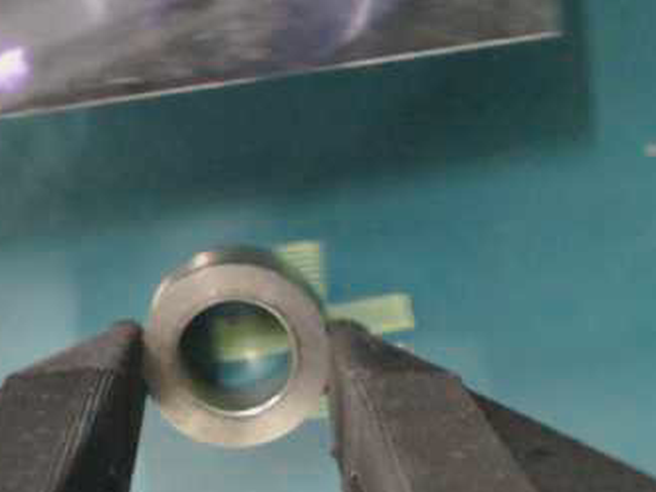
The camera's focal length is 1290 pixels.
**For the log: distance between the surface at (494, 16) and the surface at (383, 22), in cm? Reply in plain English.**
The real-world distance between the surface at (494, 16) and the surface at (383, 22) is approximately 1.2 cm.

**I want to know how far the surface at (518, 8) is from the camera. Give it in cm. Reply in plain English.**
In camera coordinates, the surface at (518, 8) has a depth of 14.4 cm.

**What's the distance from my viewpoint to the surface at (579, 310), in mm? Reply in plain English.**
From the viewpoint of this photo, the surface at (579, 310) is 178 mm away.

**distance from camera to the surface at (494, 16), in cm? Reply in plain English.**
From where the picture was taken, the surface at (494, 16) is about 14.4 cm away.

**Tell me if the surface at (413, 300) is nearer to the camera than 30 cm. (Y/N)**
Y

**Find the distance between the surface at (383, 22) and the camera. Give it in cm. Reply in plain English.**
In camera coordinates, the surface at (383, 22) has a depth of 14.3 cm.

